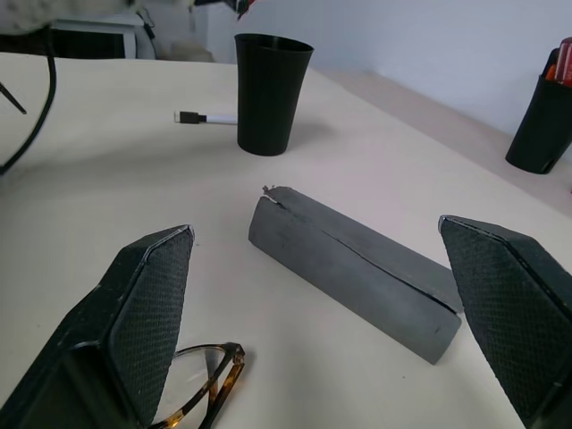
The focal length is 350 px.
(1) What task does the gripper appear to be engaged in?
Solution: The open gripper appears to be approaching items on a table, possibly to pick one up.
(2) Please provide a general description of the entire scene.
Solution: Two dark, textured gripper fingers reach over a pale table holding a long grey box-like object and a pair of tortoiseshell-patterned eyeglasses. Farther back are a black cup, a marker lying on its side, and another black container holding some items. A pale wall is visible in the background.
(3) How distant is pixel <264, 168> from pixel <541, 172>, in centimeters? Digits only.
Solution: 40.5
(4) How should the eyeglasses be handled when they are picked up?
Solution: Gently, by the frame, without touching the lenses.
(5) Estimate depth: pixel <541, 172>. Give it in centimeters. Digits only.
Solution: 49.6
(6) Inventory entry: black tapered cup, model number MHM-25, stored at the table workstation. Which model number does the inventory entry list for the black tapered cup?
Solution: MHM-25
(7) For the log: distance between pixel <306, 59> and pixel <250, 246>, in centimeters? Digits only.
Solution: 20.2
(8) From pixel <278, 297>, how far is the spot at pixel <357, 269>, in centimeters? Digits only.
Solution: 5.4
